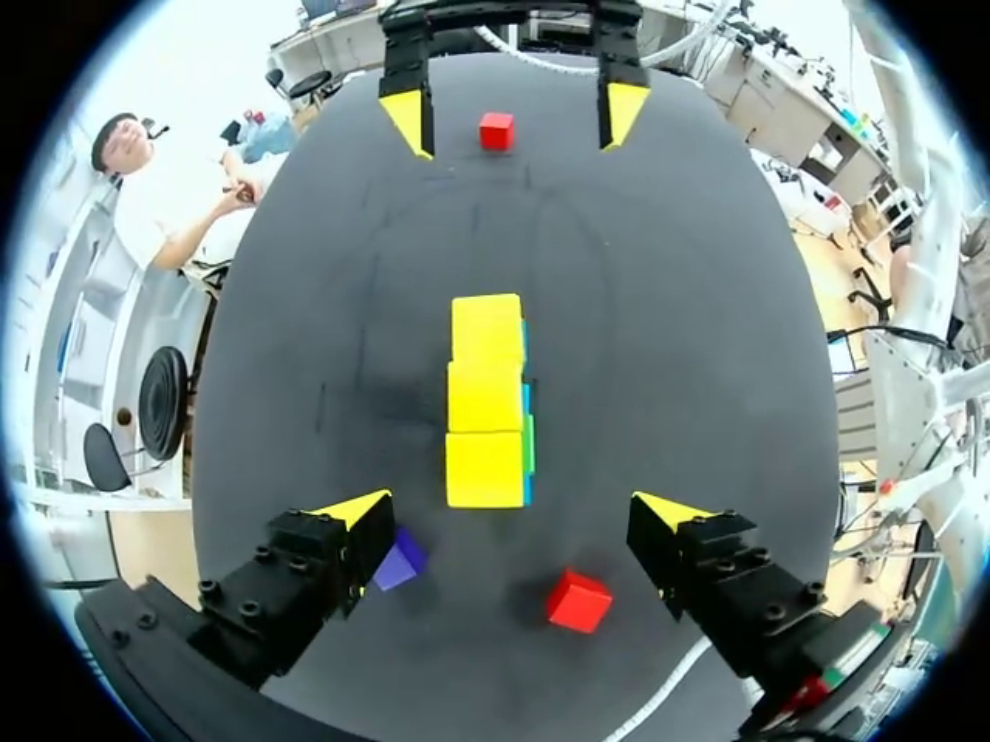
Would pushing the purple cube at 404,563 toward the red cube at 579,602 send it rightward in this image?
yes

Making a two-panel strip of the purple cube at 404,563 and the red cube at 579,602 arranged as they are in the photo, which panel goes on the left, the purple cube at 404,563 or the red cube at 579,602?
the purple cube

